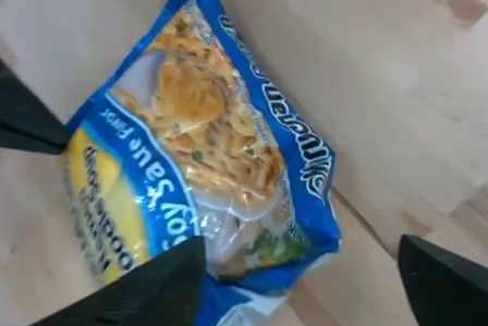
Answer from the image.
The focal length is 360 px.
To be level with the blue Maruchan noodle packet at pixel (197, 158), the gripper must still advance 28 mm.
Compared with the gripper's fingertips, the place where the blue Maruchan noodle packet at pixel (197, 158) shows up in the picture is higher.
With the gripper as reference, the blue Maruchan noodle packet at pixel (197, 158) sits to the left.
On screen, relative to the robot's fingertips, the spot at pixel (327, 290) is lower.
